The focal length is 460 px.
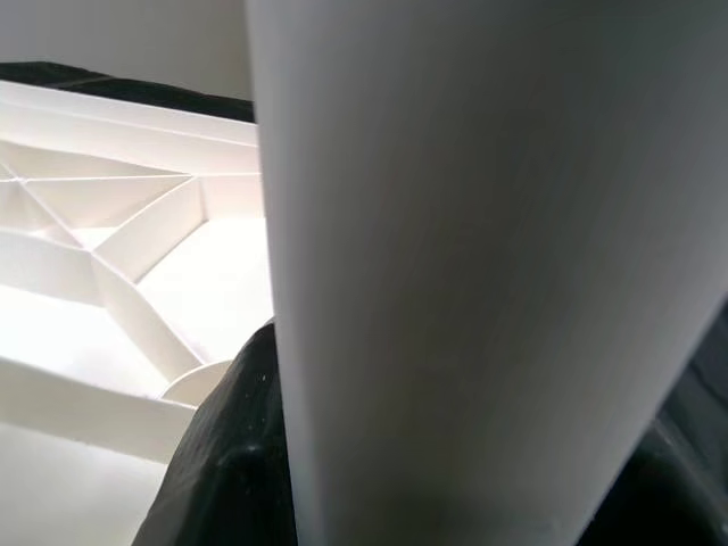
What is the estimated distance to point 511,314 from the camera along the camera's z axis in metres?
0.049

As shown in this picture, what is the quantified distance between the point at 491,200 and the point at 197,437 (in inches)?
1.81

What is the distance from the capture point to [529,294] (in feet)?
0.159

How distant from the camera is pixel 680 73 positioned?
0.135 ft

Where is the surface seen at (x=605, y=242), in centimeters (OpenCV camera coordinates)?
(2.4, -0.3, 4.6)

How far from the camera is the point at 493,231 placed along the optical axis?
0.151 feet

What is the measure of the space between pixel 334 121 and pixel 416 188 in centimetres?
1.1

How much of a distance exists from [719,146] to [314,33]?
4.1 centimetres

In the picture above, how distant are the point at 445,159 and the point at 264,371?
0.039m

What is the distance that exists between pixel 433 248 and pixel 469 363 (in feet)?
0.047

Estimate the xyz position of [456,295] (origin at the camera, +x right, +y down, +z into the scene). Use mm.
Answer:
(10, 3, 49)

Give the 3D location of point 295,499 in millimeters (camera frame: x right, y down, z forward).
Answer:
(-9, 32, 62)

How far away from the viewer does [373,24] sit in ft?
0.139

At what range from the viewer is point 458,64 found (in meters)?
0.041

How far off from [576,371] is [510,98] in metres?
0.031

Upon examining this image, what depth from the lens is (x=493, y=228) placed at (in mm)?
46

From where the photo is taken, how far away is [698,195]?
46 millimetres

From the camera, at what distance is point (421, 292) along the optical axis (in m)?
0.049
